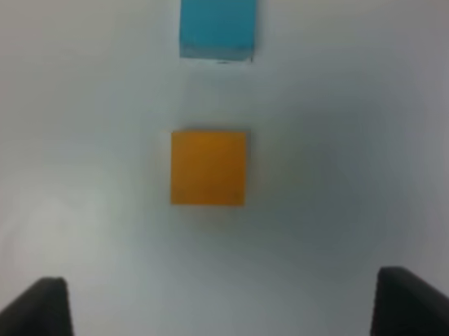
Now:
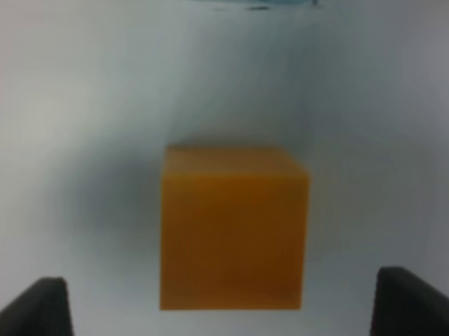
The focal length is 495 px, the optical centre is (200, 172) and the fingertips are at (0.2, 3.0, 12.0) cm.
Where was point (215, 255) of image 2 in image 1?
[199, 175]
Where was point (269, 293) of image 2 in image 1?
[227, 196]
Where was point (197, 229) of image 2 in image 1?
[190, 160]
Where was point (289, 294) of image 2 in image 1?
[237, 197]
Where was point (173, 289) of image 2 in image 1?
[177, 192]
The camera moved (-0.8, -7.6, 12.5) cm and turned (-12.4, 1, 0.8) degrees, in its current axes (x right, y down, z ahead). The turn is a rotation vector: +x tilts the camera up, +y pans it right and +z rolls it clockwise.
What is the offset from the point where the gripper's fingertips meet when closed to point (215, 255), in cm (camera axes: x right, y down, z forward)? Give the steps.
Same point in image 1: (199, 175)
Lens distortion: small
With the camera's turn undone = (199, 175) rotated by (12.4, -1, -0.8) degrees = (189, 66)
Shift in y = 66 - 255 = -189 px
Pixels from centre = 66 - 172 = -106 px
Depth = (focal length * move down - pixels from centre * move ahead) / shift = (495 * (-7.6) - (-106) * 12.5) / (-189) = (-3762 - (-1325)) / (-189) = -2437 / (-189) = 12.9 cm
Right of the camera = (x - centre x) * depth / focal length = (215 - 200) * 12.9 / 495 = 0.4 cm
Down from the camera = (y - centre y) * depth / focal length = (255 - 172) * 12.9 / 495 = 2.2 cm
Offset = (right, down, depth) - fingertips = (0.4, 2.2, 12.9) - (0.2, 3.0, 12.0) = (0.2, -0.8, 0.9) cm
Would closing now pinch that exact spot? maybe
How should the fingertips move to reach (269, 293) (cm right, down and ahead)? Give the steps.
Same point in image 1: (227, 196)
Lens distortion: small
With the camera's turn undone = (227, 196) rotated by (12.4, -1, -0.8) degrees = (218, 88)
Shift in y = 88 - 293 = -205 px
Pixels from centre = 88 - 172 = -84 px
Depth = (focal length * move down - pixels from centre * move ahead) / shift = (495 * (-7.6) - (-84) * 12.5) / (-205) = (-3762 - (-1050)) / (-205) = -2712 / (-205) = 13.2 cm
Right of the camera = (x - centre x) * depth / focal length = (269 - 200) * 13.2 / 495 = 1.8 cm
Down from the camera = (y - centre y) * depth / focal length = (293 - 172) * 13.2 / 495 = 3.2 cm
Offset = (right, down, depth) - fingertips = (1.8, 3.2, 13.2) - (0.2, 3.0, 12.0) = (1.6, 0.2, 1.2) cm
Would closing now pinch that exact spot? maybe
